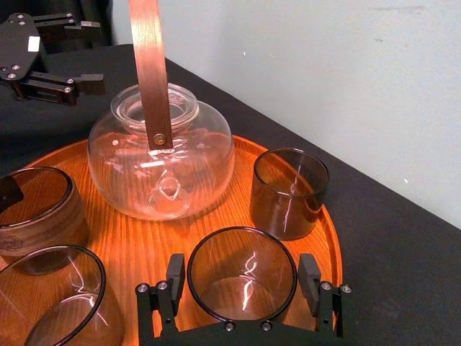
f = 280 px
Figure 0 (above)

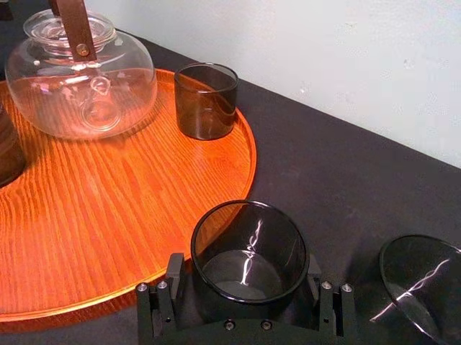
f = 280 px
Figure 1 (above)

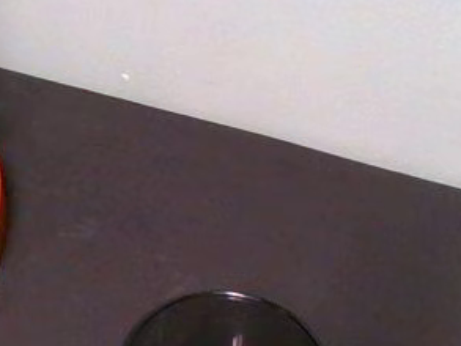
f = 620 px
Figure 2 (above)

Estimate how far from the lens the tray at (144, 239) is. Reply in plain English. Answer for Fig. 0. That's 25.8 centimeters.
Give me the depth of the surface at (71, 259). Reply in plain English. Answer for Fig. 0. 18.4 centimeters or so.
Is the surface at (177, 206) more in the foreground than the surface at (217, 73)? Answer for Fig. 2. yes
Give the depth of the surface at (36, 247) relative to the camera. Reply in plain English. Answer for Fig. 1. The depth is 20.3 centimeters.
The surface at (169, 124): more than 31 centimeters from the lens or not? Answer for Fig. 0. no
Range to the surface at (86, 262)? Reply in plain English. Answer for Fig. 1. Approximately 19.9 centimeters.
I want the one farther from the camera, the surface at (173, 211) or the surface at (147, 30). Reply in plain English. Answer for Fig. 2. My answer is the surface at (147, 30).
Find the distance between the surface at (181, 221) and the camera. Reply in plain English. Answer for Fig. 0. Depth: 27.6 centimeters.
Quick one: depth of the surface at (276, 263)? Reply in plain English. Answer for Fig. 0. Depth: 18.7 centimeters.
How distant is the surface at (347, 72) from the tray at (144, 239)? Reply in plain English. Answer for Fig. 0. roughly 28.9 centimeters
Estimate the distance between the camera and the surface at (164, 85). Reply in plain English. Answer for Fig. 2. Maybe 44.0 centimeters.
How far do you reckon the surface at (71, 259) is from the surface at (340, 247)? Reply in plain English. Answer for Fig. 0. It comes to 22.0 centimeters.
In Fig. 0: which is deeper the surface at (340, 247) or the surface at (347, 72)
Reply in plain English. the surface at (347, 72)
